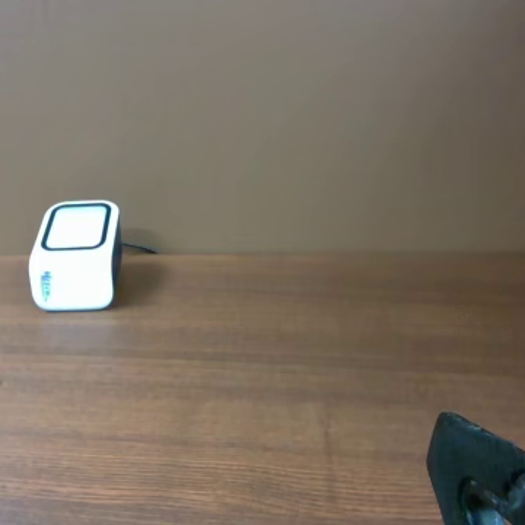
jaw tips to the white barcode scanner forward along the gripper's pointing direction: 38 cm
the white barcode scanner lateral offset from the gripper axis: Left 14 cm
